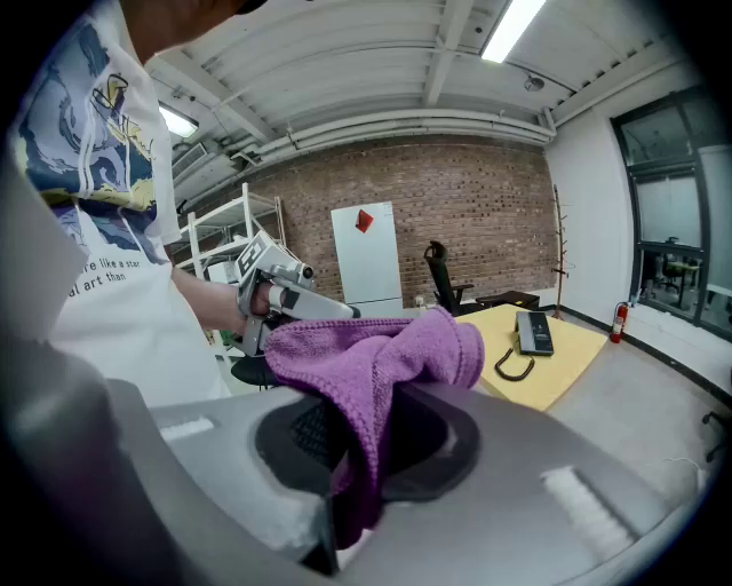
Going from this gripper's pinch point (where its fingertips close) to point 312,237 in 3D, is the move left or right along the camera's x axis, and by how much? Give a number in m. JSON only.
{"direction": "left", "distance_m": 0.670}

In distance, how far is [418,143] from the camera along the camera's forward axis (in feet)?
5.313

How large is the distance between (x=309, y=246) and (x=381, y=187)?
3.506 feet

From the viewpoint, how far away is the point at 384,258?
137.5cm

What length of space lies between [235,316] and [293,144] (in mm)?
2115

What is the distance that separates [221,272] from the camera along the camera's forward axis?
143.6cm

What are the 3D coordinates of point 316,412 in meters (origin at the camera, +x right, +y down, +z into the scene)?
(-0.026, 0.059, 0.072)

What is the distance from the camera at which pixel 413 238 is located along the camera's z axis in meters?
1.875

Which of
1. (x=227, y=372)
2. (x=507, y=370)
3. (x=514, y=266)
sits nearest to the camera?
(x=507, y=370)

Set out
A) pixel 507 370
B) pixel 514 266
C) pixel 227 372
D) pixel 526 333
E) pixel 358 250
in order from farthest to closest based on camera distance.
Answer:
1. pixel 514 266
2. pixel 227 372
3. pixel 358 250
4. pixel 526 333
5. pixel 507 370

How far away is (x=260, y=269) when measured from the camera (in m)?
0.191

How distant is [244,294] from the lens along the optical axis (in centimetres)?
18.3

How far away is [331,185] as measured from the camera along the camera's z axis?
5.850 ft

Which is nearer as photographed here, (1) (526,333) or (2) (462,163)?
(1) (526,333)

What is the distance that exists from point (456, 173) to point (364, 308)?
6.087 ft

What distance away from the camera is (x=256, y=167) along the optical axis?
1.704 metres

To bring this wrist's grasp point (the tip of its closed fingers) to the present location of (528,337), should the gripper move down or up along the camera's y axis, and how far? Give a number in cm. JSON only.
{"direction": "down", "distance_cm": 10.3}

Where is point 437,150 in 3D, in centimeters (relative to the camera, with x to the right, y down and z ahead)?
(77.3, -162.5, 162.3)

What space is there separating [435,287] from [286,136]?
7.566 feet

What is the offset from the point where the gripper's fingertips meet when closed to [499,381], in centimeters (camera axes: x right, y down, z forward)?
(34.9, 19.1, 26.2)

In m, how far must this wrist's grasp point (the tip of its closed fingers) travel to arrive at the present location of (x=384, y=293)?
1.338

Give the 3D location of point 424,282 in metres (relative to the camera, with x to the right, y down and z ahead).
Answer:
(0.631, -0.094, 1.974)

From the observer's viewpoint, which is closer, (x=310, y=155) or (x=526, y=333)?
(x=526, y=333)

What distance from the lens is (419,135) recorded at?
5.232 ft

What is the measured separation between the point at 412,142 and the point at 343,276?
175.7 centimetres

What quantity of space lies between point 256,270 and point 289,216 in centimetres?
206.7

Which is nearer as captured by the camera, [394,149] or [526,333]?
[526,333]
